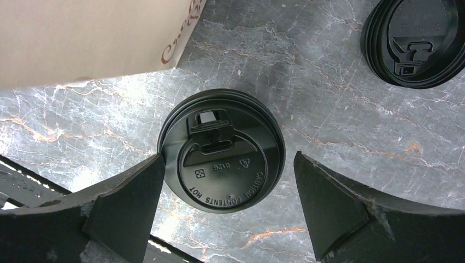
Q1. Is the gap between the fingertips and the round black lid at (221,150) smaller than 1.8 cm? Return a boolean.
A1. True

